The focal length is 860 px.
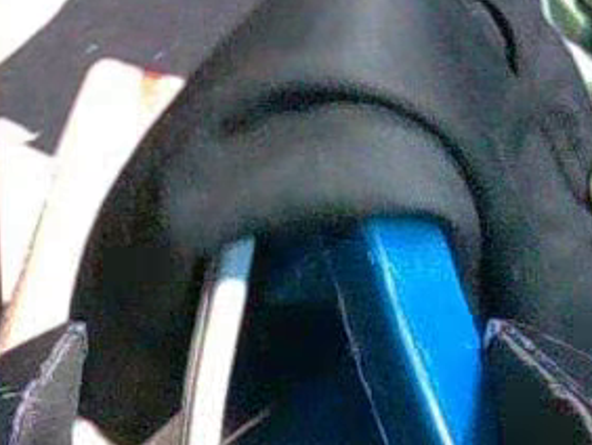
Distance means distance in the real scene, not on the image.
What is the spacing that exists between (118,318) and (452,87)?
0.069 metres

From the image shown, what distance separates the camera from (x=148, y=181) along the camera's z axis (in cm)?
14.3

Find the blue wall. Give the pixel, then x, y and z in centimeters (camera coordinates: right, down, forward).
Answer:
(410, 311), at (1.5, 1.2, 11.4)

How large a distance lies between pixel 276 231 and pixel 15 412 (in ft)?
0.181

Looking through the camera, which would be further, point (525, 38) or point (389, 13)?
point (525, 38)

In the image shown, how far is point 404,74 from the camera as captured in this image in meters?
0.133

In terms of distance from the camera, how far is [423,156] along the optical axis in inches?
5.03

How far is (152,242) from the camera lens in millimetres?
140

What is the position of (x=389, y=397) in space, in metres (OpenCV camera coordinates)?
(0.012, 0.023, 0.112)

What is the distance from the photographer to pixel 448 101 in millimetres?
134

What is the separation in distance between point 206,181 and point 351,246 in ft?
0.093

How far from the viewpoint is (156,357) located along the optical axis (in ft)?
0.497

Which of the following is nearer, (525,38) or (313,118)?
(313,118)

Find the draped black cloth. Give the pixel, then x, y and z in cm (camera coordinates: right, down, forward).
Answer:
(336,80), at (0.6, -2.1, 12.9)

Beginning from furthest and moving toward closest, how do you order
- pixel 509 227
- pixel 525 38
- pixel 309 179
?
pixel 525 38, pixel 509 227, pixel 309 179

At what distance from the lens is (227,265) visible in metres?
0.133

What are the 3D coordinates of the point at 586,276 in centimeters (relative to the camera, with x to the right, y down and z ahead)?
(6.2, 1.2, 19.6)

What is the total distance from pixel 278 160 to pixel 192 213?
1.7 centimetres

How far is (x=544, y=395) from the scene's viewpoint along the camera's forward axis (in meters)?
0.095
